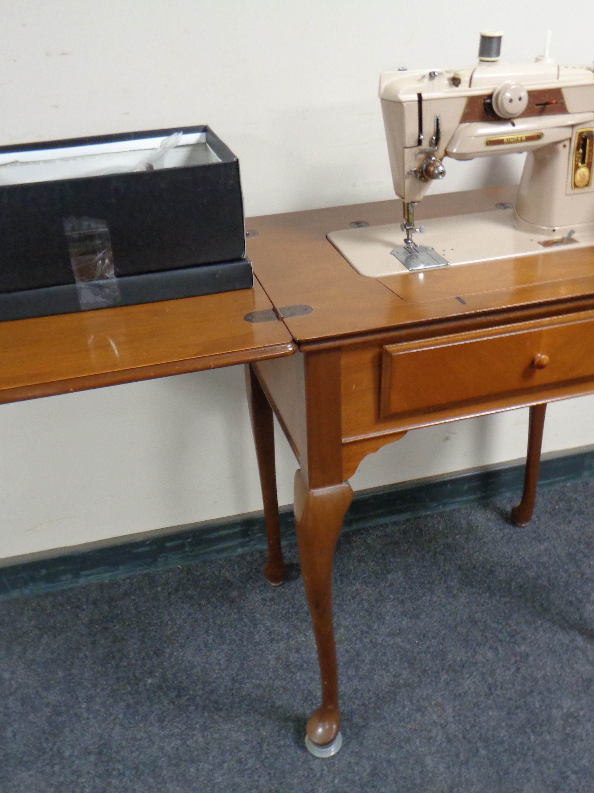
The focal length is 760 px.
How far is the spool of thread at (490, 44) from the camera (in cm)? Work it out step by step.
Edges: (490, 31), (490, 62)
Actual span ≈ 4.7 cm
Span in pixels = 62 − 31 = 31 px
Depth = focal length × actual span / span in pixels = 760 × 4.7 / 31 = 115.2 cm
